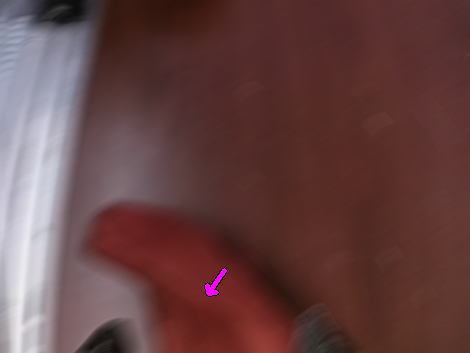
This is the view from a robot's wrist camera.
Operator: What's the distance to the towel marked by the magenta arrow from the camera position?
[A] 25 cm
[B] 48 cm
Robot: [A]
